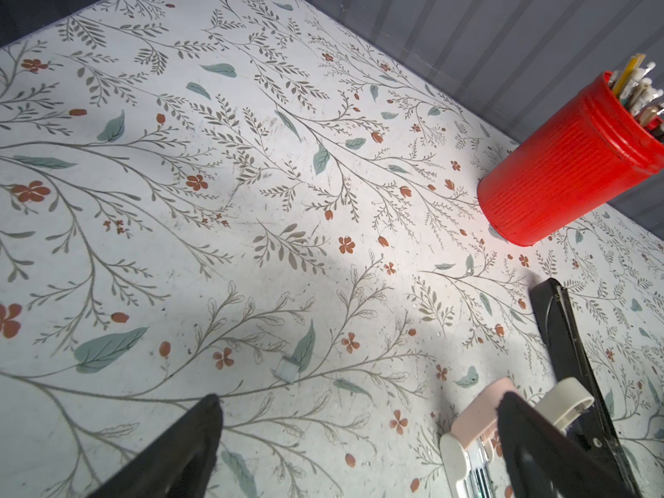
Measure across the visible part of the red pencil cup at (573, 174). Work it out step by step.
Real span ~ 9.6 cm
Edges: (536, 131), (599, 205)
Span in the image = sqrt((599 - 536)**2 + (205 - 131)**2) = 97 px
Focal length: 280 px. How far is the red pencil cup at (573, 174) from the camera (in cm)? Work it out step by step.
Distance from the camera = focal length * real span / span in the image = 280 * 9.6 / 97 = 27.7 cm
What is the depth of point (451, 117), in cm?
42.7
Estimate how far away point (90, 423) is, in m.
0.14
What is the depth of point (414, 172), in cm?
33.3
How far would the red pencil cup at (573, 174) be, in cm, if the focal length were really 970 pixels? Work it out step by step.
Distance from the camera = focal length * real span / span in the image = 970 * 9.6 / 97 = 96.0 cm
